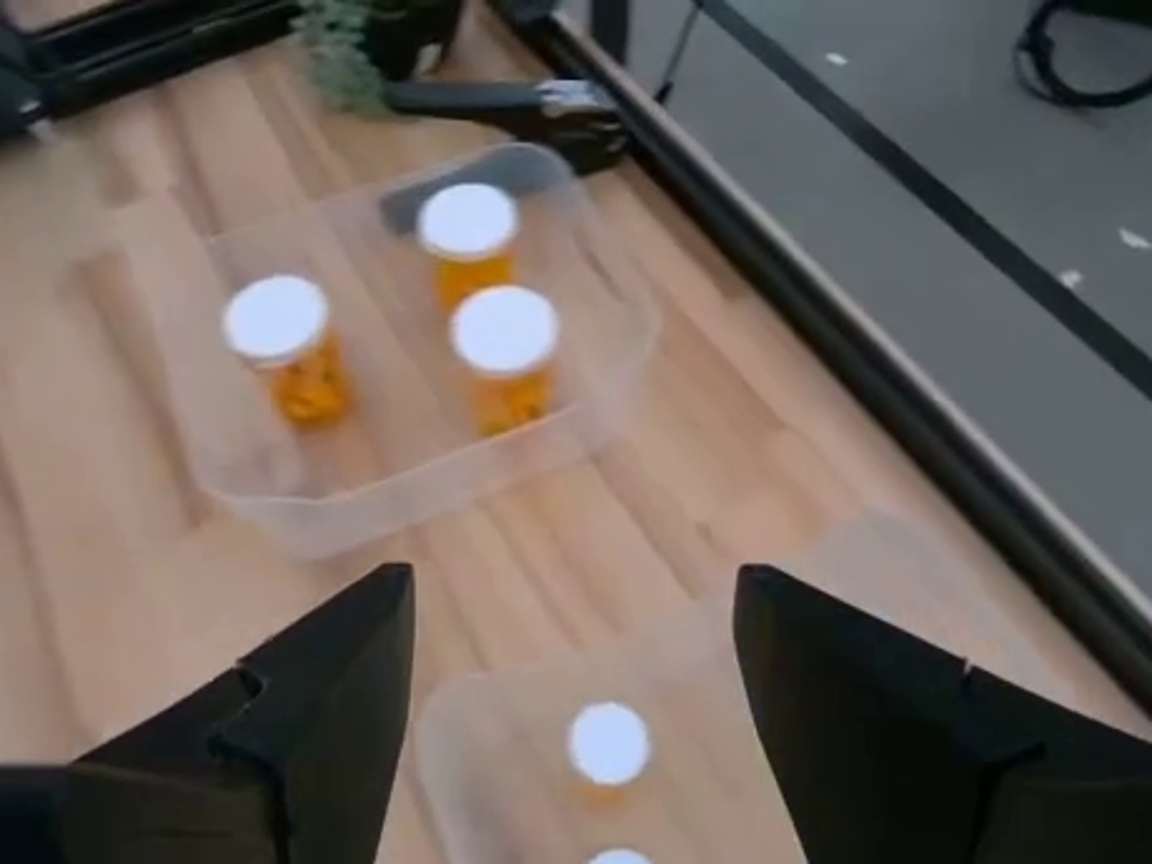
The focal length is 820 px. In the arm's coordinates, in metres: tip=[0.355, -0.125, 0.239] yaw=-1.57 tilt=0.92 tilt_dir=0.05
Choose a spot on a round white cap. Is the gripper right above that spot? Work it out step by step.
Round white cap: at (609, 747)
Going straight down, the gripper lands at: (577, 836)
Gap right in the picture ~ 0.011 m
Gap up in the picture ~ 0.019 m
Picture right, in the arm's axes = (cos(yaw), sin(yaw)) = (cos(-1.57), sin(-1.57)) = (0.001, -1.000)
Picture up, in the arm's axes = (-sin(yaw), cos(yaw)) = (1.000, 0.001)
Move = gap right * picture right + gap up * picture up = 0.011 * (0.001, -1.000) + 0.019 * (1.000, 0.001) = (0.019, -0.011) m
Target = tip + move = (0.355, -0.125) + (0.019, -0.011) = (0.374, -0.136) m
Length of the move = sqrt(0.019**2 + (-0.011)**2) = 0.022 m
Lined up (within 0.02 m)? 0.022 >= 0.02, so no
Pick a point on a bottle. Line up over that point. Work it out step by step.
Bottle: at (276, 314)
Going straight down, the gripper lands at: (577, 836)
Gap right in the picture ~ -0.125 m
Gap up in the picture ~ 0.199 m
Picture right, in the arm's axes = (cos(yaw), sin(yaw)) = (cos(-1.57), sin(-1.57)) = (0.001, -1.000)
Picture up, in the arm's axes = (-sin(yaw), cos(yaw)) = (1.000, 0.001)
Move = gap right * picture right + gap up * picture up = -0.125 * (0.001, -1.000) + 0.199 * (1.000, 0.001) = (0.199, 0.125) m
Target = tip + move = (0.355, -0.125) + (0.199, 0.125) = (0.554, 0.000) m
Length of the move = sqrt(0.199**2 + 0.125**2) = 0.235 m
Lined up before the move (within 0.02 m)? 0.235 >= 0.02, so no
